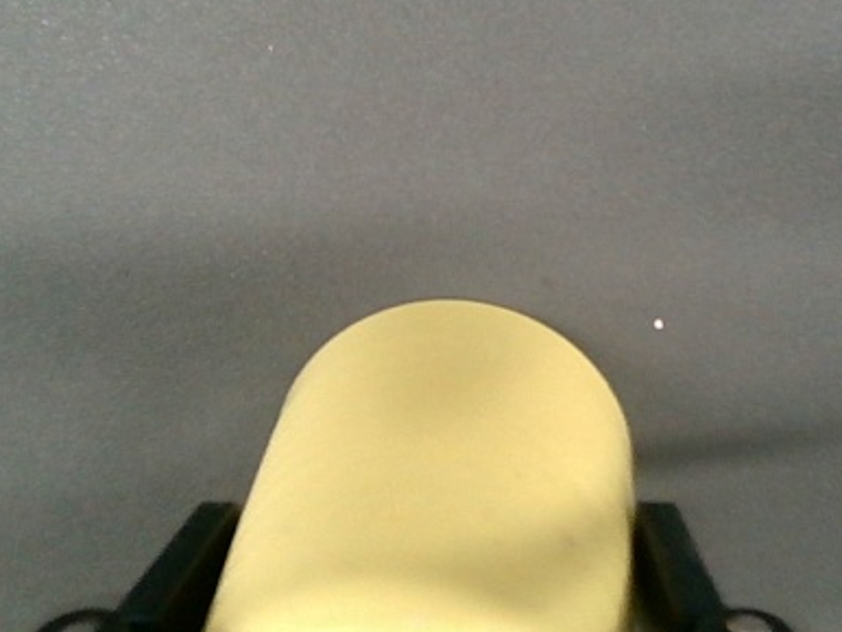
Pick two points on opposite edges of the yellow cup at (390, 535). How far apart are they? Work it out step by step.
Actual size ≈ 6.0 cm
Edge pixels: (236, 535), (629, 535)
Apparent size = 629 - 236 = 393 px
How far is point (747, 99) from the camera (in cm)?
16.2
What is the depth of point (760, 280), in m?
0.17
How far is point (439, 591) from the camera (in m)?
0.10
